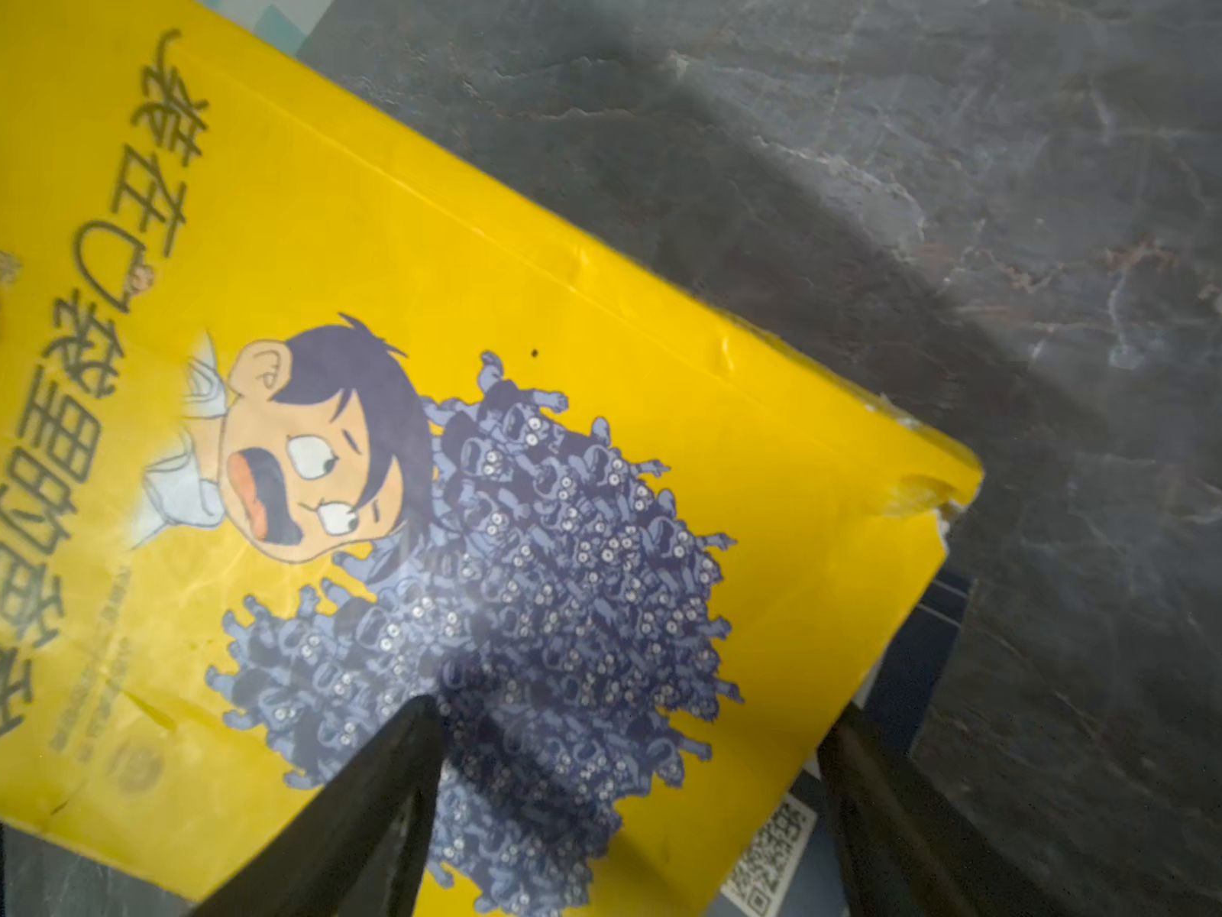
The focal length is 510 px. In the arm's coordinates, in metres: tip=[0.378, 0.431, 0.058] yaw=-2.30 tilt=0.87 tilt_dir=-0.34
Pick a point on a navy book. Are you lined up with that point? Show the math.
Navy book: pixel (902, 675)
Where the gripper would land, going straight down: (633, 735)
Gap right in the image ≈ 0.048 m
Gap up in the image ≈ 0.009 m
Image right, in the arm's axes = (cos(yaw), sin(yaw)) = (cos(-2.30), sin(-2.30)) = (-0.666, -0.746)
Image up, in the arm's axes = (-sin(yaw), cos(yaw)) = (0.746, -0.666)
Move = gap right * image right + gap up * image up = 0.048 * (-0.666, -0.746) + 0.009 * (0.746, -0.666) = (-0.025, -0.042) m
New position = tip + move = (0.378, 0.431) + (-0.025, -0.042) = (0.353, 0.389) m
Length of the move = sqrt((-0.025)^2 + (-0.042)^2) = 0.049 m
Lined up (within 0.02 m)? 0.049 >= 0.02, so no
